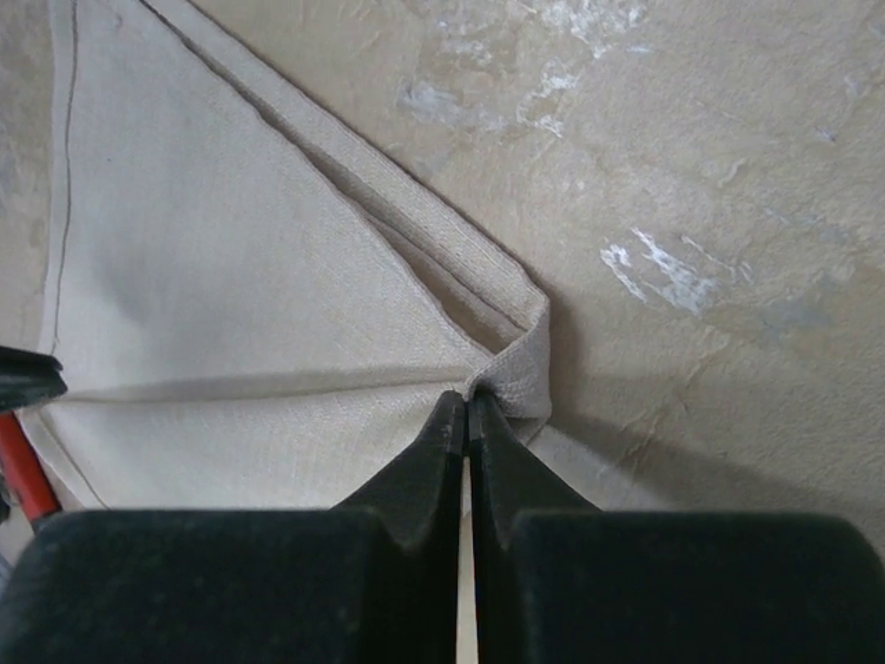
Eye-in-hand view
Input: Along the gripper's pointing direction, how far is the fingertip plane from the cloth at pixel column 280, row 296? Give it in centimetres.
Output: 5.7 centimetres
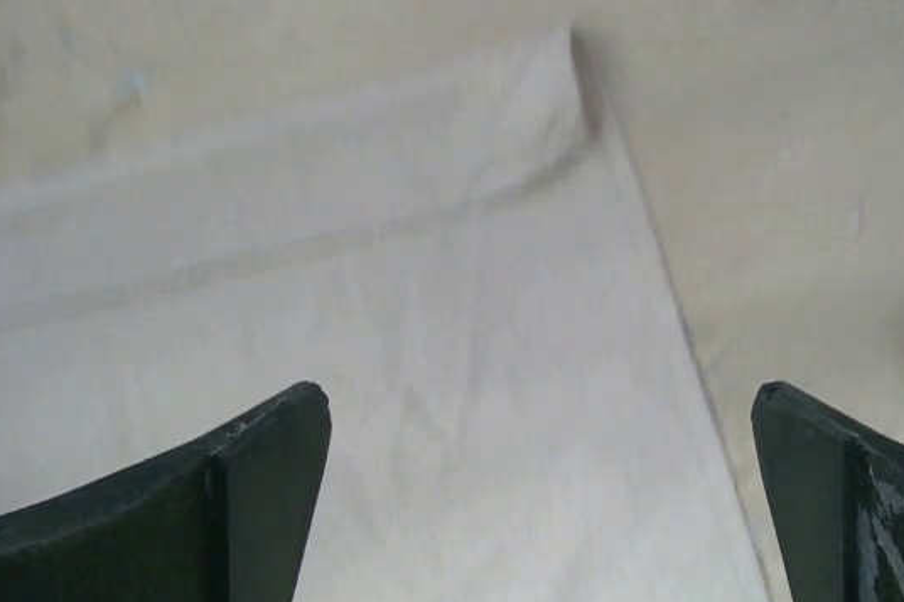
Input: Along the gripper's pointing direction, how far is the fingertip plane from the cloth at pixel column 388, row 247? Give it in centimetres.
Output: 15.4 centimetres
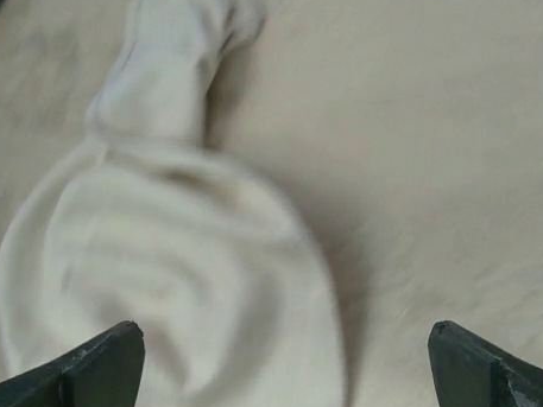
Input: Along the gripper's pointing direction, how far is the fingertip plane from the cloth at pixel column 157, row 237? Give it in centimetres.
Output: 13.5 centimetres
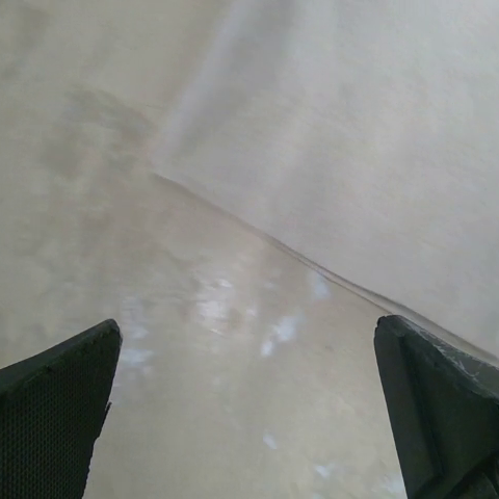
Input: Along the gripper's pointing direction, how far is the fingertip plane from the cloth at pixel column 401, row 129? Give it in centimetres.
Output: 16.7 centimetres
